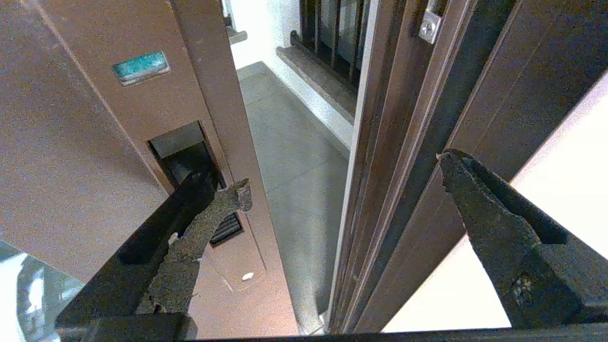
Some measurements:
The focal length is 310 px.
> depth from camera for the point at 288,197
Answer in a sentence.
Judging by eye, the point at 288,197 is 4.5 ft from the camera.
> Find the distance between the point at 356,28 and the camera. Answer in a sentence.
The point at 356,28 has a depth from the camera of 3.9 ft.
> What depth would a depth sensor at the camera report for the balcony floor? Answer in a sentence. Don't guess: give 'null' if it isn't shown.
The balcony floor is at a depth of 4.9 ft.
